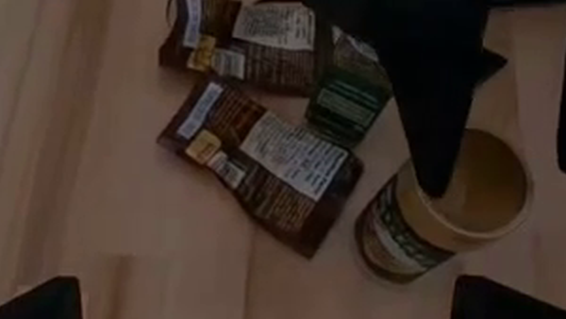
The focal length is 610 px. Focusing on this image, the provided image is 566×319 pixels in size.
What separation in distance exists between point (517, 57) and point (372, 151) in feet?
0.47

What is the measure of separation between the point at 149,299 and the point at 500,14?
1.121ft

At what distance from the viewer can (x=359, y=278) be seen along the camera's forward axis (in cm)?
38.4

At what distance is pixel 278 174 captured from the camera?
1.281 feet

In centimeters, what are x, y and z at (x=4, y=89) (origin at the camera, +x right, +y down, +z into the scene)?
(-18.7, -4.7, 39.5)

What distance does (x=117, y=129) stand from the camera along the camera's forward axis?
397 millimetres

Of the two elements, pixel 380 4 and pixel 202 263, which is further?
pixel 202 263

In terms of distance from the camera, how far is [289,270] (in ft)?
1.24

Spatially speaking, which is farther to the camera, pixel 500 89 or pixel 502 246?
pixel 500 89

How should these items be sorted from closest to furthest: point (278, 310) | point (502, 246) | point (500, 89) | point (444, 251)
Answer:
point (444, 251)
point (278, 310)
point (502, 246)
point (500, 89)

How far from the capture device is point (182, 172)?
392mm

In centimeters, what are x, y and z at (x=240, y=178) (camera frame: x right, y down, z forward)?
(-2.7, 1.2, 38.3)

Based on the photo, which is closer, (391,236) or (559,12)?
(391,236)

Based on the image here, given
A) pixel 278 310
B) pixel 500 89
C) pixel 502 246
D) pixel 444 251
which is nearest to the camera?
pixel 444 251

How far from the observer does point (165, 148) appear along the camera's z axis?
39.6 centimetres

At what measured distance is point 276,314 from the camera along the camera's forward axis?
0.36m

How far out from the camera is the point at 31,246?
13.95 inches

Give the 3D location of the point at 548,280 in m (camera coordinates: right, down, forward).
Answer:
(0.169, 0.078, 0.407)

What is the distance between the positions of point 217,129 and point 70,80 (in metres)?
0.11

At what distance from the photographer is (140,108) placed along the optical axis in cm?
40.6

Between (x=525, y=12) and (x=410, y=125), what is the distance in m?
0.30

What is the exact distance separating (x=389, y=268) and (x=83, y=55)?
0.25m

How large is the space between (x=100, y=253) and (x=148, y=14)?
18.0cm
